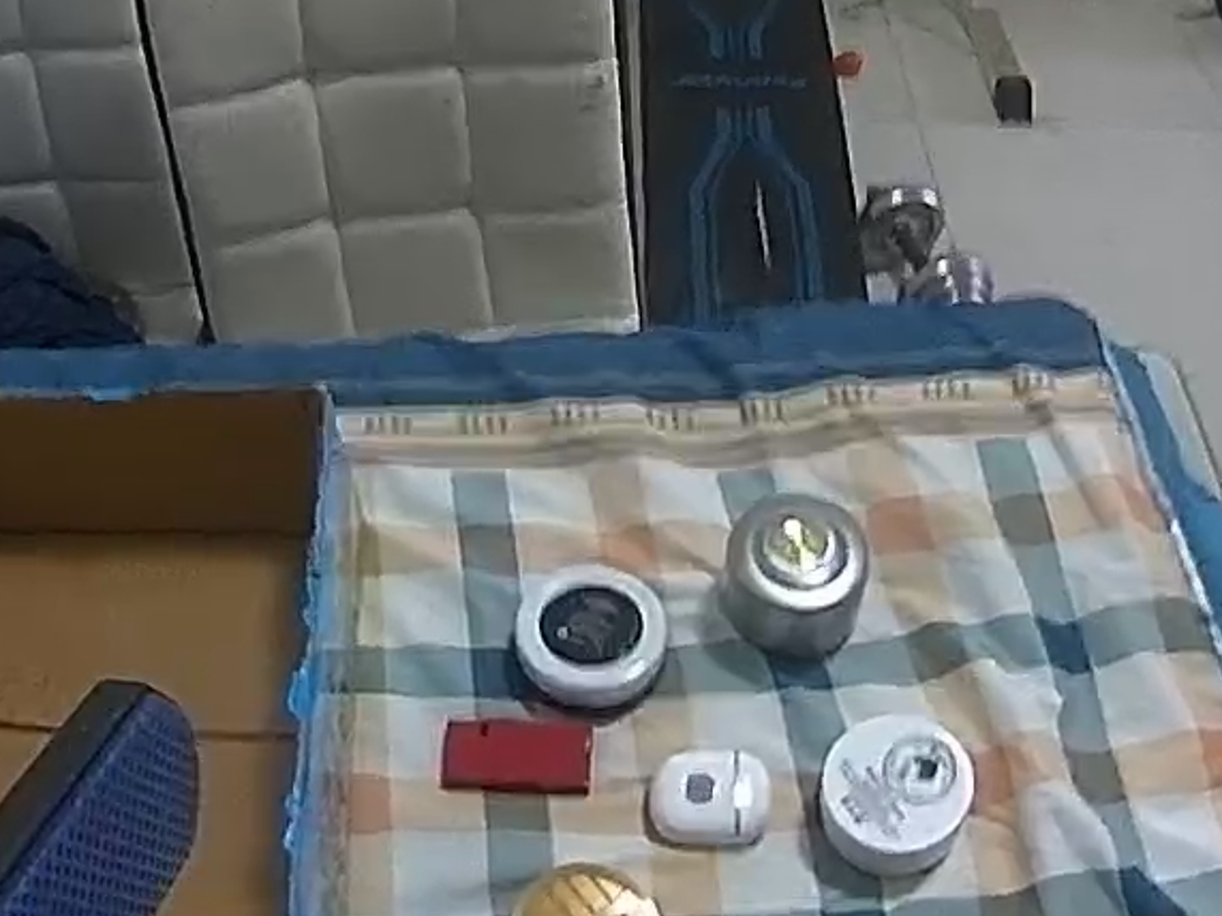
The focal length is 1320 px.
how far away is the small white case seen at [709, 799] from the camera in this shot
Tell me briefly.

Close to 575 millimetres.

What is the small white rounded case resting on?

It is resting on the checked cloth.

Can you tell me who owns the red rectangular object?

No, I can't tell its owner.

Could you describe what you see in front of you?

I see a checked cloth with several small items on it, including a red rectangular object, a small white case and a few round containers. An open cardboard box is on the left with a blue mesh-textured object at its lower edge. Behind the cloth are pale quilted panels, a black board with blue lines and a light tiled floor.

